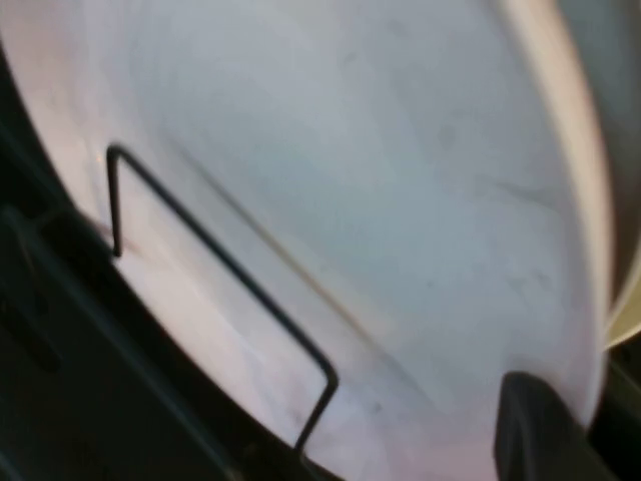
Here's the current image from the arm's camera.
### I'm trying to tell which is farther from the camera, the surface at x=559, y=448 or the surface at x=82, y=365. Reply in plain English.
Probably the surface at x=82, y=365.

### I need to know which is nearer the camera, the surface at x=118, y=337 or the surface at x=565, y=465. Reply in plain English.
Should be the surface at x=565, y=465.

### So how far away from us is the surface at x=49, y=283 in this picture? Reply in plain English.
It's roughly 244 millimeters from the lens.

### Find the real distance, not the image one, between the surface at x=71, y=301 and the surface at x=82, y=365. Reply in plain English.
About 27 millimeters, straight-line.

